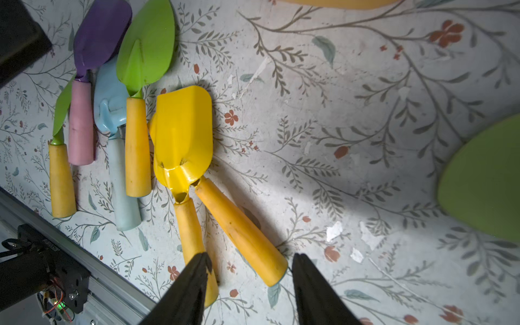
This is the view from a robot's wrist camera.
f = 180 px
Operator: To put the pale blue shovel seen at (108, 95) at the image centre by sliding the object itself, should it move right or left?
Robot: right
Operator: With x growing to the right, is centre_x minus the green shovel seen at (146, 45)'s x greater than zero?
Robot: yes
Operator: If something struck the green shovel seen at (146, 45) on its right as seen in the photo, would the green shovel seen at (146, 45) move toward the middle or the edge of the frame?
Robot: the edge
